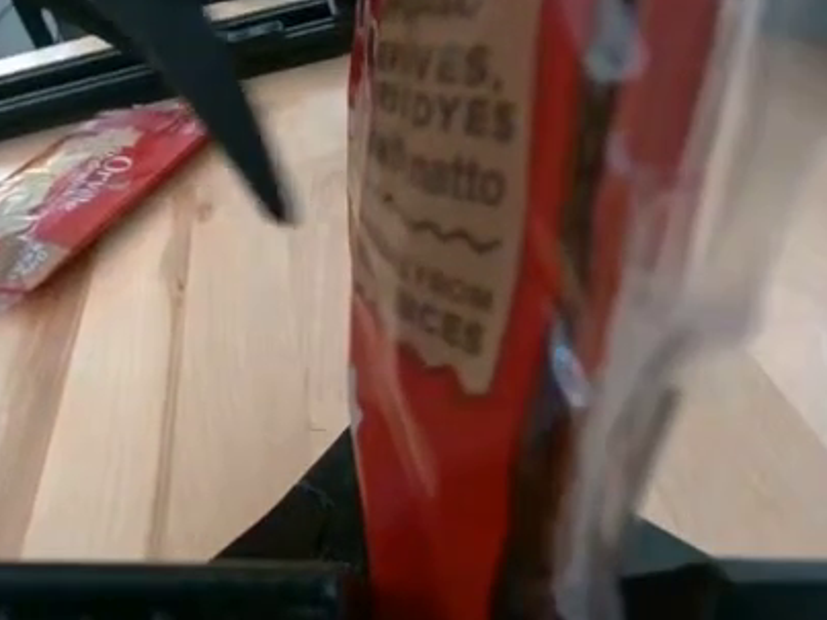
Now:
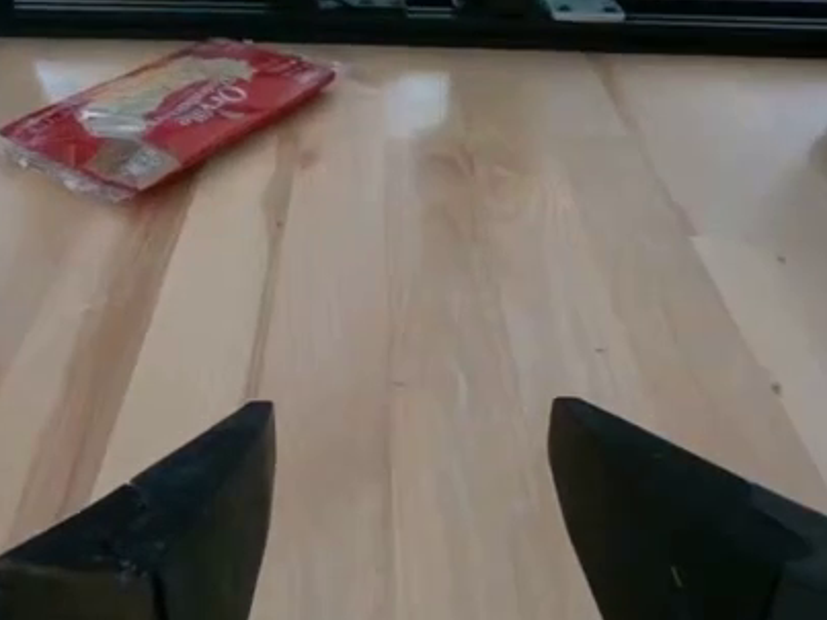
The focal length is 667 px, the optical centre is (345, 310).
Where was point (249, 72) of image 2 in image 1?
[134, 138]
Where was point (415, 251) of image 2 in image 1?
[322, 279]
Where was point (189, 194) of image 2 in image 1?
[86, 279]
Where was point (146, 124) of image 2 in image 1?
[33, 219]
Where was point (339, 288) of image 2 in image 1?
[246, 340]
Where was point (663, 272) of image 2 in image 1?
hidden
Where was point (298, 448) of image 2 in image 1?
[215, 532]
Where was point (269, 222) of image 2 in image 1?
[169, 288]
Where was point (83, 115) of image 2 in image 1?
out of view
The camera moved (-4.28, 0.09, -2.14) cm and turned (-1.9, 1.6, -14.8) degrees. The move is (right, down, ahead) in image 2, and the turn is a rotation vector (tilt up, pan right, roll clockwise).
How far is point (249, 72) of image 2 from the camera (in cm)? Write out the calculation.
Same point in image 1: (134, 138)
Lens distortion: small
Corrected for the turn = (134, 138) rotated by (1.9, -1.6, 14.8) degrees = (166, 61)
Disparity in x = 166 − 249 = -83 px
Pixels from centre = 166 − 345 = -179 px
Depth = (focal length × move right − pixels from centre × move ahead) / disparity = (667 × (-4.28) − (-179) × (-2.14)) / (-83) = (-2854.76 − 383.06) / (-83) = -3237.82 / (-83) = 39.0 cm
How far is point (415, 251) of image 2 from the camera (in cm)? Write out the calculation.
Same point in image 1: (322, 279)
Lens distortion: small
Corrected for the turn = (322, 279) rotated by (1.9, -1.6, 14.8) degrees = (315, 250)
Disparity in x = 315 − 415 = -100 px
Pixels from centre = 315 − 345 = -30 px
Depth = (focal length × move right − pixels from centre × move ahead) / disparity = (667 × (-4.28) − (-30) × (-2.14)) / (-100) = (-2854.76 − 64.2) / (-100) = -2918.96 / (-100) = 29.2 cm
